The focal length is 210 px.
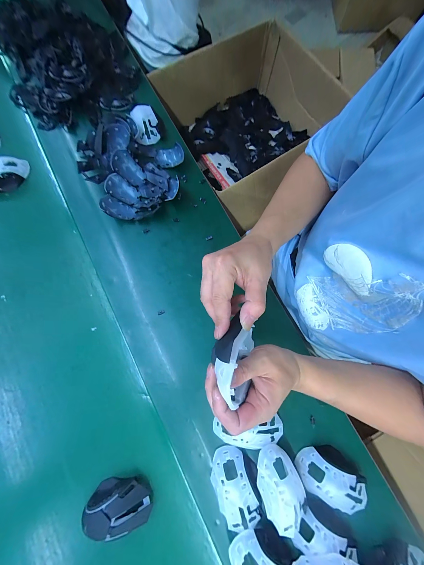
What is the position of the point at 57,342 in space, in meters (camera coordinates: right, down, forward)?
(-0.305, 0.117, 0.404)

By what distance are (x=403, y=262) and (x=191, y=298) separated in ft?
1.042

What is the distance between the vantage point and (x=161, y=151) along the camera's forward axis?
47.1 centimetres

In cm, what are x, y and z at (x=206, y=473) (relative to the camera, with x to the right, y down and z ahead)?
(-1.0, 32.5, 34.9)

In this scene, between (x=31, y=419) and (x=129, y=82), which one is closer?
(x=31, y=419)

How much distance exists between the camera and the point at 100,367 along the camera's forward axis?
394 mm

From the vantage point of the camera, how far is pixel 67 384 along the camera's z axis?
38.8cm

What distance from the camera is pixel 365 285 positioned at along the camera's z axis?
0.811 ft

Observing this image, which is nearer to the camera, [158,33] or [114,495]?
[114,495]

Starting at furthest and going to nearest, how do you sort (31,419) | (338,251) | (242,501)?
1. (31,419)
2. (242,501)
3. (338,251)

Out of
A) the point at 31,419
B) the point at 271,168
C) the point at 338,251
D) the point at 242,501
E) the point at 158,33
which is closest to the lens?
the point at 338,251

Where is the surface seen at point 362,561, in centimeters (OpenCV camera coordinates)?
(23.3, 43.3, 31.8)

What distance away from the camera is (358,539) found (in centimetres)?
33.3

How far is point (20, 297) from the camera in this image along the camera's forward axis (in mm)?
424

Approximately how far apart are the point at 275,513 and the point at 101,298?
1.515 feet

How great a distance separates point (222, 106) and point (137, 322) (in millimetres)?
806

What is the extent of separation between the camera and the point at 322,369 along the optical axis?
11.27 inches

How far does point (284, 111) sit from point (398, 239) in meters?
0.694

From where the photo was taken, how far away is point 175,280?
1.384 feet

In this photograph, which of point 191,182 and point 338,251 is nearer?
point 338,251

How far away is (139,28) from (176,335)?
3.673ft

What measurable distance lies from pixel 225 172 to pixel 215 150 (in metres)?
0.091

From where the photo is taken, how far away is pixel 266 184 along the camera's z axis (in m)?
0.533
